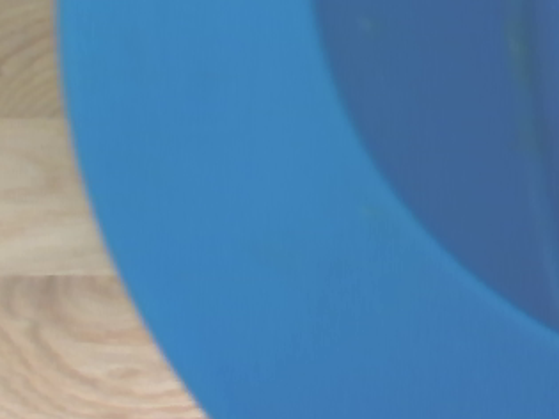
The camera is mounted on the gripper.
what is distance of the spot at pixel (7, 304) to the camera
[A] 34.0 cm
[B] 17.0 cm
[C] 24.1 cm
A

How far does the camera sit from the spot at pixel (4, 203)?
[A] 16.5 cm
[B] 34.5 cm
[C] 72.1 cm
B

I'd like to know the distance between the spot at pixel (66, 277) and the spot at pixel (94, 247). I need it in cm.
1.3 cm

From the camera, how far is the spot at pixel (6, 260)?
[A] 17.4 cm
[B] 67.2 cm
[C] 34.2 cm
C

